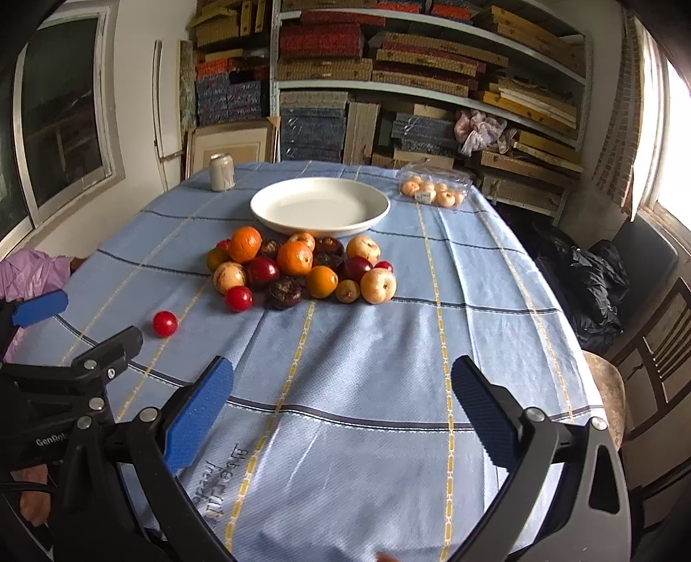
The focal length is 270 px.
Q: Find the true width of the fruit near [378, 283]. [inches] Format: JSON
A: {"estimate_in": 1.7}
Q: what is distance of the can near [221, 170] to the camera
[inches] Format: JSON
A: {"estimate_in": 22.0}
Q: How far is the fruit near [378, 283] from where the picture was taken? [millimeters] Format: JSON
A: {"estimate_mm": 303}
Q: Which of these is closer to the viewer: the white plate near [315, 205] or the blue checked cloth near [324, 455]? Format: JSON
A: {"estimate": "blue checked cloth"}
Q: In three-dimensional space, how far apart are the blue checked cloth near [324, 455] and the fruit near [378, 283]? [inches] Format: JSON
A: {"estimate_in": 7.5}
